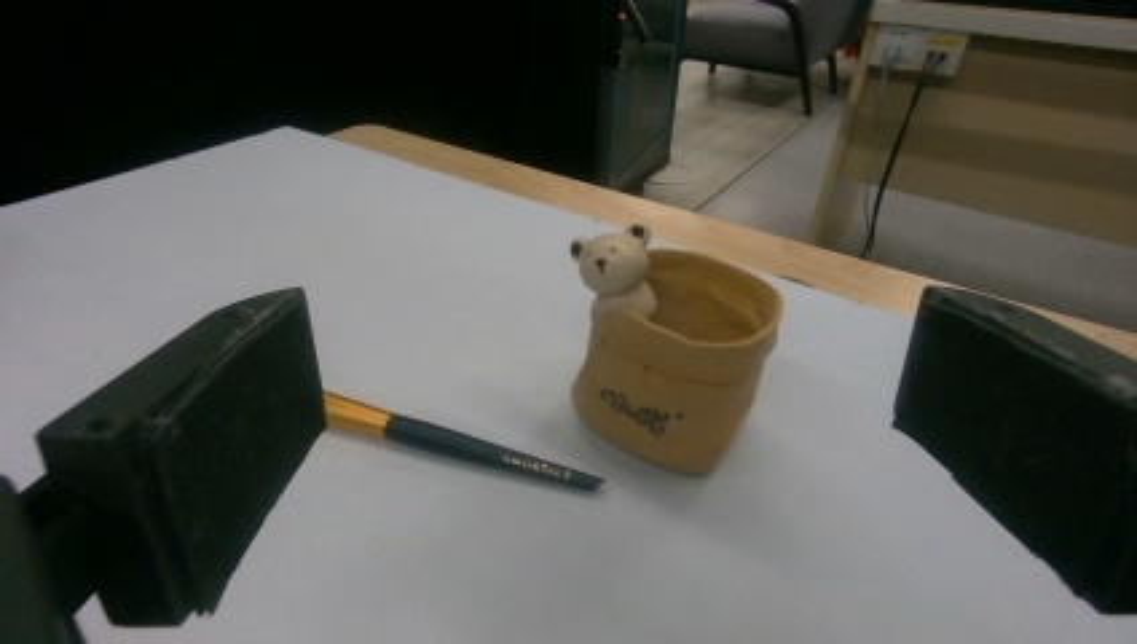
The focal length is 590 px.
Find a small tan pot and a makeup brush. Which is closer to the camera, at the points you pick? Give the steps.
Small tan pot: pixel (679, 363), depth ~ 22.6 cm
Makeup brush: pixel (457, 444), depth ~ 26.4 cm
Comparison: 22.6 < 26.4
Answer: small tan pot
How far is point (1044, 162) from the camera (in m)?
1.229
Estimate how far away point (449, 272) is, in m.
0.400
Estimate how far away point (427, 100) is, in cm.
130.7
